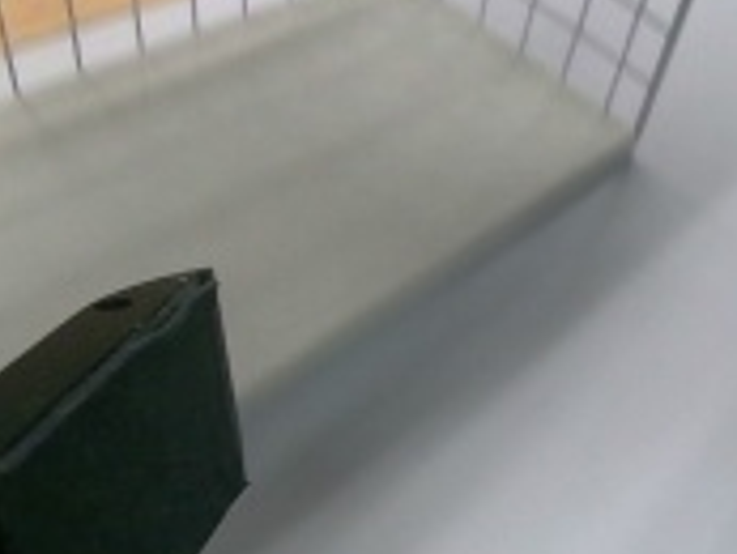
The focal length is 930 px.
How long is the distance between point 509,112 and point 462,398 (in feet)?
0.46

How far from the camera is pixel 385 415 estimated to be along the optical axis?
0.30 meters

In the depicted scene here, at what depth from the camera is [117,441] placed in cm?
8.3

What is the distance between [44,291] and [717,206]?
0.26m

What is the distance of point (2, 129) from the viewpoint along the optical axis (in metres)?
0.35

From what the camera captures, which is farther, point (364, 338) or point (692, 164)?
point (692, 164)

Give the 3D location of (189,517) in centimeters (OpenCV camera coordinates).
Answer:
(-1.7, 2.4, 9.4)

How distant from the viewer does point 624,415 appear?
1.010ft

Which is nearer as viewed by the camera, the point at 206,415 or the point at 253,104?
the point at 206,415

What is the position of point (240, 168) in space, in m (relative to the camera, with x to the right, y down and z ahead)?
(-0.044, -0.038, 0.352)

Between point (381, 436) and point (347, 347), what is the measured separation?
34mm

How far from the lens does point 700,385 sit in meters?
0.32

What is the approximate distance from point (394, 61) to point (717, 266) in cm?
16.2

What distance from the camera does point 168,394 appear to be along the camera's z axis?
3.58 inches

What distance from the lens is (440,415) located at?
30.3cm

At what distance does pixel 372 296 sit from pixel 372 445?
52mm

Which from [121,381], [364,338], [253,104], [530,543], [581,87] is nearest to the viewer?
[121,381]

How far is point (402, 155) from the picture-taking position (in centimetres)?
36.6

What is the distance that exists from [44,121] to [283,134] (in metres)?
0.08

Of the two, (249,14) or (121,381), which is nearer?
(121,381)

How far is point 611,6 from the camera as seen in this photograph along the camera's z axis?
19.25 inches

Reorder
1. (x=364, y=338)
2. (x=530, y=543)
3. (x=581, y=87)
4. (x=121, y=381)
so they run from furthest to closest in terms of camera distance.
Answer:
(x=581, y=87) → (x=364, y=338) → (x=530, y=543) → (x=121, y=381)

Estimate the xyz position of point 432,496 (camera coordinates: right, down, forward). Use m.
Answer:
(0.020, 0.067, 0.282)
